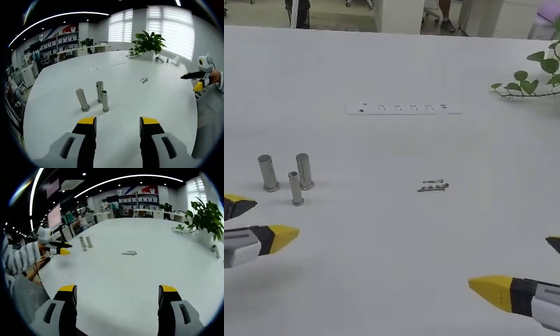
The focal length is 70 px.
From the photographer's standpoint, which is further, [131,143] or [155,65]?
[155,65]

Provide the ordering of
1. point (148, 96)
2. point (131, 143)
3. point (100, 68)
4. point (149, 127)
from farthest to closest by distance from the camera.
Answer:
point (100, 68) > point (148, 96) > point (131, 143) > point (149, 127)

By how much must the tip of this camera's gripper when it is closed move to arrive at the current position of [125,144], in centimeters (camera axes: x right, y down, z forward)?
(1.6, 6.5, 0.1)

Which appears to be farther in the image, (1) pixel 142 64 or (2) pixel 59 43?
(2) pixel 59 43

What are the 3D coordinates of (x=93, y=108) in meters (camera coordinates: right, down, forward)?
(-0.064, 0.067, 0.195)

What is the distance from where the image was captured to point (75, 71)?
41.7cm

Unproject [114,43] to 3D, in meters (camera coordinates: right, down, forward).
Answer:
(-0.148, -2.228, 3.421)

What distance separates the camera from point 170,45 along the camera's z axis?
5.140 ft

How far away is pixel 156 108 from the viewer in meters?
0.20

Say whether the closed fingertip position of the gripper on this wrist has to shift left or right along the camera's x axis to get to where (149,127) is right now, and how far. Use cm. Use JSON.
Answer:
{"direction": "right", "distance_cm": 3.7}

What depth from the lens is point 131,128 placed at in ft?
0.49

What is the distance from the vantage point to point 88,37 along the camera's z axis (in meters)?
4.09

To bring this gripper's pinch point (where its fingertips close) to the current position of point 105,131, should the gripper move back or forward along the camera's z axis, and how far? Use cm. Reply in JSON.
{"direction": "forward", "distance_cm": 2.6}

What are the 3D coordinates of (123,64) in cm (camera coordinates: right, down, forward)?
(5.6, -16.6, 55.1)

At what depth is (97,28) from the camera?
13.253ft

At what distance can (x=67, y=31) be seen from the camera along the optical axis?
9.676 feet

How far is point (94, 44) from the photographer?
3.21 m

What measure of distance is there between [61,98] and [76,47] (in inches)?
200.85

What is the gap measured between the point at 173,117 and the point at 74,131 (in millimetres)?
249

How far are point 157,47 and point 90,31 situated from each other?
5257 millimetres

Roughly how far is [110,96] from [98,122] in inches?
4.09

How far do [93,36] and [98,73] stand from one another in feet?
17.97

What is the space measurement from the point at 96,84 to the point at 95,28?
231.76 inches

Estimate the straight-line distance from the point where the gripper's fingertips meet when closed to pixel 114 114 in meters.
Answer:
0.07

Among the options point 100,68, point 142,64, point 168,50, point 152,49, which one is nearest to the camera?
point 100,68

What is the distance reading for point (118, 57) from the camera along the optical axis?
756mm

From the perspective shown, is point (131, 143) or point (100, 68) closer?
point (131, 143)
